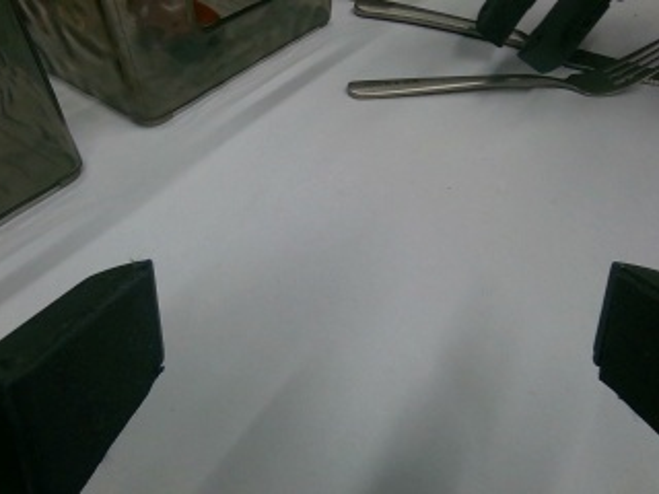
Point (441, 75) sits 254 mm from the camera.
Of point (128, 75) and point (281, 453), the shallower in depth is point (281, 453).
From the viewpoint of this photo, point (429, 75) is 253 mm away.
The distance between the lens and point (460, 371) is 144 mm.
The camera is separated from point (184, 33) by 193 mm.
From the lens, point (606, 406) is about 140 mm away.
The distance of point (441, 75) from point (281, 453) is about 217 mm.
